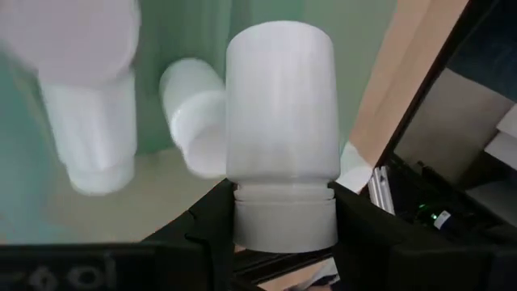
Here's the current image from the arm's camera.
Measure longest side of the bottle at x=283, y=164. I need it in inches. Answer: 3.0 inches
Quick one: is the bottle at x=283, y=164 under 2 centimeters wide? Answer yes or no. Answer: No
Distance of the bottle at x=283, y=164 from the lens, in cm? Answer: 8.4 centimeters
